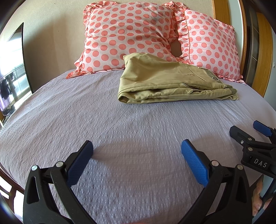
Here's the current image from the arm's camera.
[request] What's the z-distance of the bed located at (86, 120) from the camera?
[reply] Approximately 149 millimeters.
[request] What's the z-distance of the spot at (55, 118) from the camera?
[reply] Approximately 151 millimeters.
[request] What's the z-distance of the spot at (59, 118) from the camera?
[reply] Approximately 151 millimeters.
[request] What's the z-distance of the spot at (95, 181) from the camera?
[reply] Approximately 80 millimeters.
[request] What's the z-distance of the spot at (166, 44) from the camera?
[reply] Approximately 431 millimeters.
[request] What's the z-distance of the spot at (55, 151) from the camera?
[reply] Approximately 99 millimeters.
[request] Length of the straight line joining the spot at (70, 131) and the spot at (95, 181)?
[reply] Approximately 84 millimeters.
